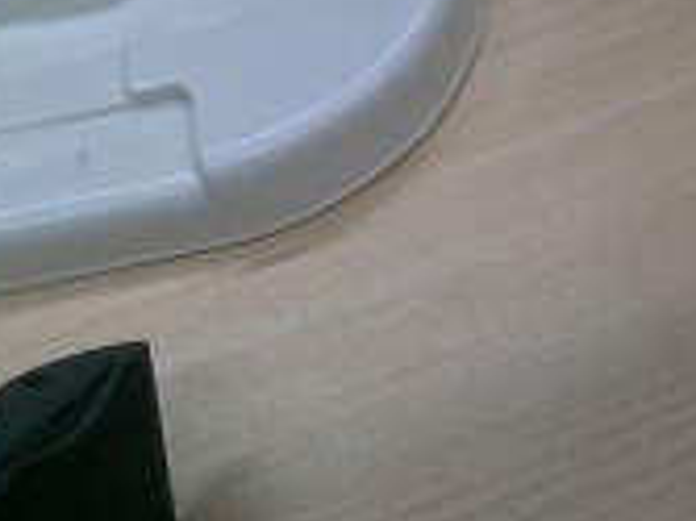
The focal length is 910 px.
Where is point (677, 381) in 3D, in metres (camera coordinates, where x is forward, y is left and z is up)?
(0.101, -0.039, -0.014)

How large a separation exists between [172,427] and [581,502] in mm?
48

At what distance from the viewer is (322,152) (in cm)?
11.5

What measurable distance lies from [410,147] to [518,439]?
0.043 meters

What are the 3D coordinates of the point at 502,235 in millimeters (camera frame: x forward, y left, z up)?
(114, -20, 3)

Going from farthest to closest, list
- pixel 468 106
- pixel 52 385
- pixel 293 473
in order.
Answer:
pixel 468 106
pixel 293 473
pixel 52 385

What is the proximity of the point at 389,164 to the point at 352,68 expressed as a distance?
1.3 centimetres

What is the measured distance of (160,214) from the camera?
4.52 inches

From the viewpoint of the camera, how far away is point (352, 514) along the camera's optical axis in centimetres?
10.0

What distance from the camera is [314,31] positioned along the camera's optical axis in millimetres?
121

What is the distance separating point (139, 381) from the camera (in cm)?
8.5

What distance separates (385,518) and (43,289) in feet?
0.173

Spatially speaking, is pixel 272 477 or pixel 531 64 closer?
pixel 272 477

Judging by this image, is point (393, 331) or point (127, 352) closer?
point (127, 352)

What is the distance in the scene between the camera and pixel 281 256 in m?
0.118

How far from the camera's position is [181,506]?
10.4 centimetres

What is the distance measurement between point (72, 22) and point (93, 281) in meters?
0.038

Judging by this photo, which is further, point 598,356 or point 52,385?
point 598,356

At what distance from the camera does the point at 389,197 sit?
11.9cm

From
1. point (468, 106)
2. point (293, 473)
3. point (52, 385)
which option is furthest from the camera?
point (468, 106)

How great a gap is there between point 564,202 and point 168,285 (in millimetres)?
51

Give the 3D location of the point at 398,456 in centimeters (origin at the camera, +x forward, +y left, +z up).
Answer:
(10.2, -0.6, -2.2)

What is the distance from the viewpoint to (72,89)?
0.409 ft
